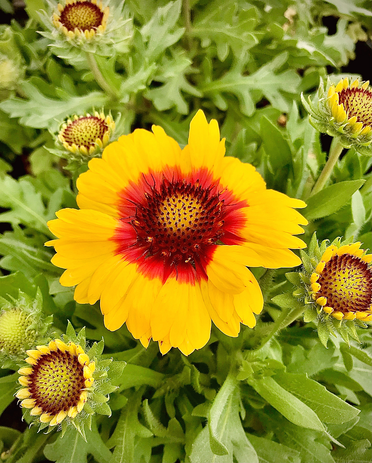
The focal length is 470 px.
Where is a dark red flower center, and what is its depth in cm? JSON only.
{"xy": [176, 224], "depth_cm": 13.5}
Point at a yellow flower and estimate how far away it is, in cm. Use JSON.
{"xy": [174, 236], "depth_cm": 13.5}
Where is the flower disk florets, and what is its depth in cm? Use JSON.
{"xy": [66, 382], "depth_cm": 12.4}
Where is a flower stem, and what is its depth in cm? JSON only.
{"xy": [328, 166], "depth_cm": 15.8}
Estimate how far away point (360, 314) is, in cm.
12.3
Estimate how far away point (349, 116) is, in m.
0.140
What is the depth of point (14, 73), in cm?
21.8
